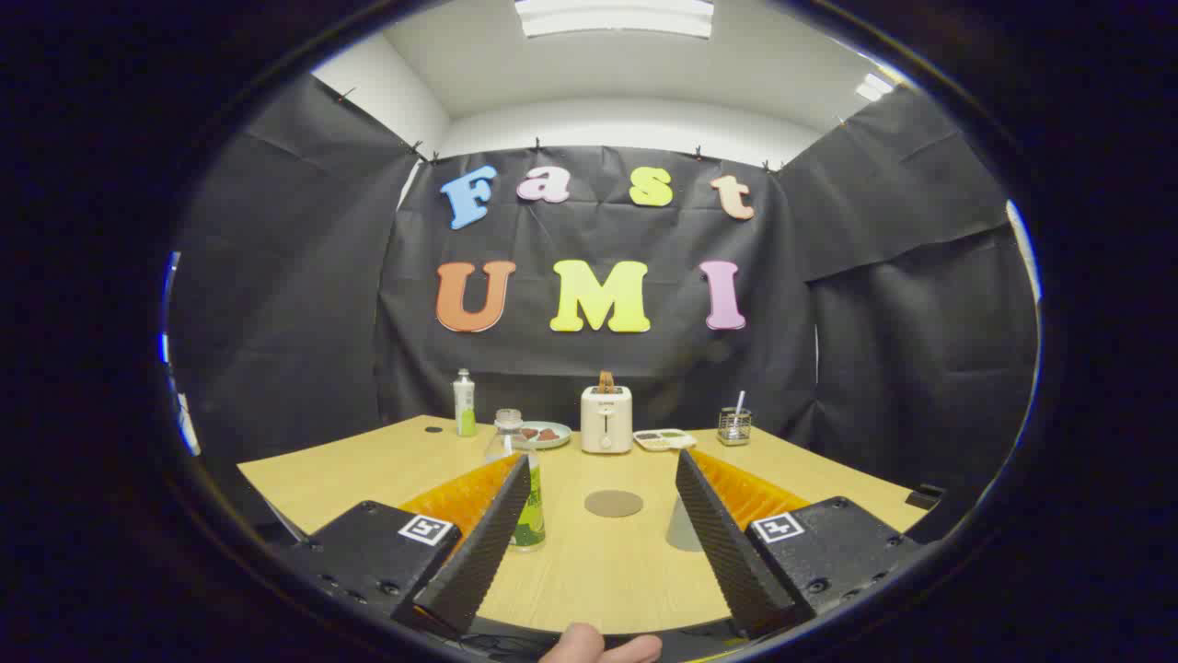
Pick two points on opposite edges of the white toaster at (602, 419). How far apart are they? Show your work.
True size ≈ 12.2 cm
Edges: (581, 419), (631, 419)
Apparent size = 631 - 581 = 50 px
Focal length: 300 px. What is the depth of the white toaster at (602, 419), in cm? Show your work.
Depth = focal length · true size / apparent size = 300 · 12.2 / 50 = 73.2 cm
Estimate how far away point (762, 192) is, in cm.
108.6
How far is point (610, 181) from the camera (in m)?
1.11
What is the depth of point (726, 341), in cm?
100.5
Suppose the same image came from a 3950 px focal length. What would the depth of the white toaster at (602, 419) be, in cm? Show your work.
Depth = focal length · true size / apparent size = 3950 · 12.2 / 50 = 963.8 cm
